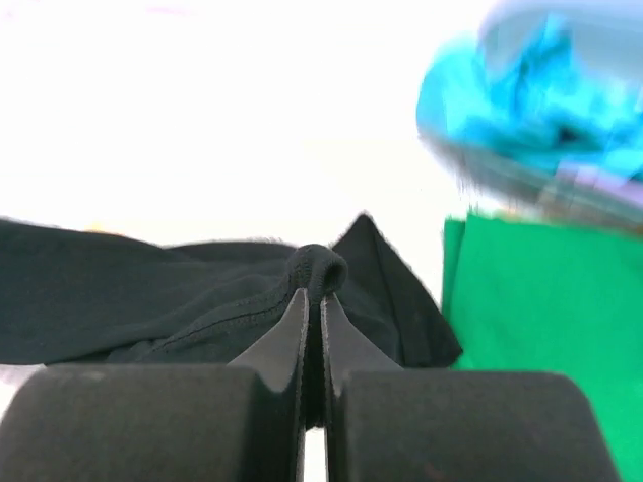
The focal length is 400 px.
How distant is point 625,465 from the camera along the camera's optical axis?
29.0cm

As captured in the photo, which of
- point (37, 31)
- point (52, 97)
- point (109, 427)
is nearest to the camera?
point (109, 427)

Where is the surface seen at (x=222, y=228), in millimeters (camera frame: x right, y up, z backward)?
(-121, 15, -488)

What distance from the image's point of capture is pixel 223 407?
0.106 ft

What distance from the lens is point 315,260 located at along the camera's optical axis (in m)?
0.147

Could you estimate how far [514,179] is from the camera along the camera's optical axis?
384 millimetres

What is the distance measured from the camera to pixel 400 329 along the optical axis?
0.377 m

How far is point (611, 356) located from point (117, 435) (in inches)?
15.43

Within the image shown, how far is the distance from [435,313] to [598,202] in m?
0.174

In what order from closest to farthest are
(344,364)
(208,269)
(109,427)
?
(109,427), (344,364), (208,269)

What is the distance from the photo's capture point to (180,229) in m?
0.496

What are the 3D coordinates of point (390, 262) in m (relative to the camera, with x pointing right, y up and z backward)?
(0.072, -0.022, -0.418)

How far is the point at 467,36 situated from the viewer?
1.763ft

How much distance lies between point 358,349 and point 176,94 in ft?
2.040

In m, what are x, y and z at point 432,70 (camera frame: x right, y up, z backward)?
(0.119, 0.184, -0.430)

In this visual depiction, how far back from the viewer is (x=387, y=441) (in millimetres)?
30

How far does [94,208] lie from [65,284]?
0.448 feet

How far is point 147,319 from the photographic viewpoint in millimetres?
398

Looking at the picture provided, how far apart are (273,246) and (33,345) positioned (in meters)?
0.262

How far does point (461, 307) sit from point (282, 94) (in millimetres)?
394

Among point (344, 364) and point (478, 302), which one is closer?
point (344, 364)

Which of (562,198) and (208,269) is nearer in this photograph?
(562,198)

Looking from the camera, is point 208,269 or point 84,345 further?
point 208,269
